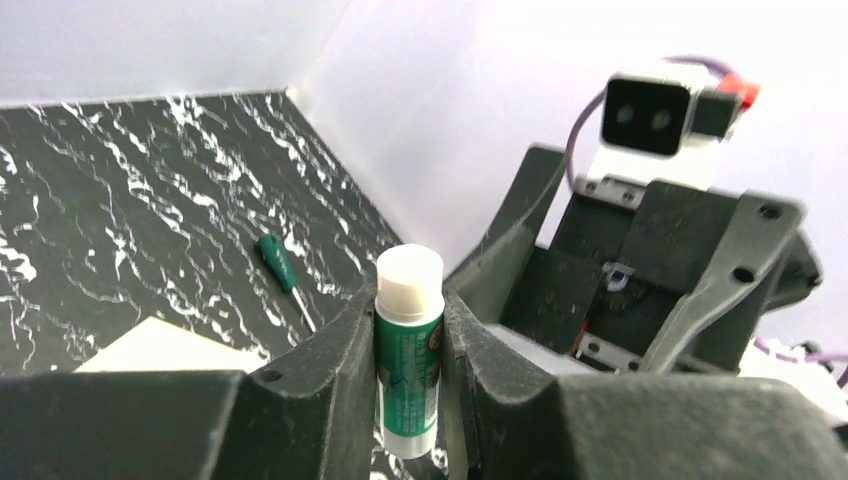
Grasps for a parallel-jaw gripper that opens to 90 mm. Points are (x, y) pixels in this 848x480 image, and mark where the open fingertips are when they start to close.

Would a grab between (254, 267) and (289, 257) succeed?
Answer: Yes

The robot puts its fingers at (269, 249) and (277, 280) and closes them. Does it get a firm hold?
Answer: No

